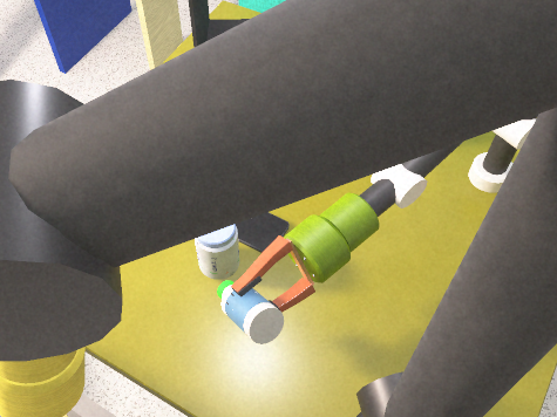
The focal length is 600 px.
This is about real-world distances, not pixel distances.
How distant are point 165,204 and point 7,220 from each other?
7.1 cm

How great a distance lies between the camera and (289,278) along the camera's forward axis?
3.229 ft

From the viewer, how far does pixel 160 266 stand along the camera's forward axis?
39.02 inches

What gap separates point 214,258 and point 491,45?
2.443 ft

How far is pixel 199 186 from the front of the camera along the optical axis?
241 millimetres

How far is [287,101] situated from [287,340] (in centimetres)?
73.9

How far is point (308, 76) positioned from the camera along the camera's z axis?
8.60 inches

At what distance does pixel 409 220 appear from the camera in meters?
1.056

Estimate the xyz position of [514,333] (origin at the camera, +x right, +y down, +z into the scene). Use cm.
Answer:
(14.9, 8.0, 39.9)

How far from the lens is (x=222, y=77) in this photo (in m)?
0.230

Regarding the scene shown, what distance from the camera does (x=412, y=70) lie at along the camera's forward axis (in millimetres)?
211

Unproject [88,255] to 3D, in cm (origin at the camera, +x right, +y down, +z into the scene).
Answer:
(-8.7, 2.2, 26.6)

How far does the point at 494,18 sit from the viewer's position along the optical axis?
0.201 m

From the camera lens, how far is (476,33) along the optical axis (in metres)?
0.204

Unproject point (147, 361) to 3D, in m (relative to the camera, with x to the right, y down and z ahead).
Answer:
(-0.201, 0.234, 0.892)
